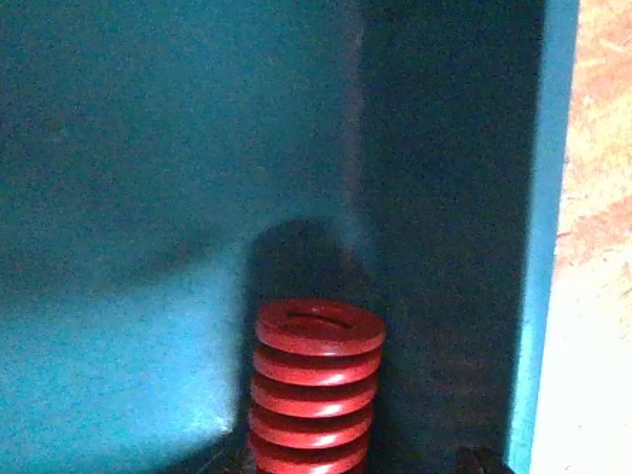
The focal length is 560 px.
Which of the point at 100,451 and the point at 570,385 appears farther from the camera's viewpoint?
the point at 570,385

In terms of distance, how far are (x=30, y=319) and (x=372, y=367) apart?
7.9 cm

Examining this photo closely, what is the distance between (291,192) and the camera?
0.14 meters

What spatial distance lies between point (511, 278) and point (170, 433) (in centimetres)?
9.6

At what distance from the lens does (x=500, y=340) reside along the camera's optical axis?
0.09 m

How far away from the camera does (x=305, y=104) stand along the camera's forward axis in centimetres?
13.3

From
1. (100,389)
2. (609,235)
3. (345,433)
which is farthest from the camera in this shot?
(609,235)

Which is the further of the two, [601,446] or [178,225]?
[601,446]

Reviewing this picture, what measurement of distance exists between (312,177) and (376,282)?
0.03m

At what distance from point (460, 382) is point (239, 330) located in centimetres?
6.1

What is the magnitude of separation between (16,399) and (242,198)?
0.07 m

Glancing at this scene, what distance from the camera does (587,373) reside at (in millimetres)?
165

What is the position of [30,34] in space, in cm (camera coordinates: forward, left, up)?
(12.0, 5.9, 4.1)

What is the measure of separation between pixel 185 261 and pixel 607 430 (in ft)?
0.47

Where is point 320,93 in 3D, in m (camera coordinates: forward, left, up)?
(0.133, -0.001, 0.033)

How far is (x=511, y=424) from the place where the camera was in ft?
0.27

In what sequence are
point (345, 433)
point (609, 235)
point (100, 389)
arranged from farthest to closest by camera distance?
point (609, 235) > point (100, 389) > point (345, 433)

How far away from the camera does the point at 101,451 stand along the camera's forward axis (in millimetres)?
136

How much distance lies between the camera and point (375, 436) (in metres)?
0.13

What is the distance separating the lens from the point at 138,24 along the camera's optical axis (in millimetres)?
123

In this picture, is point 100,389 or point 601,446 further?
point 601,446

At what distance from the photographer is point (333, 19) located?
0.13 m

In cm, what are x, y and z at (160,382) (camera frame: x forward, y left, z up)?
(13.6, 3.8, -3.6)
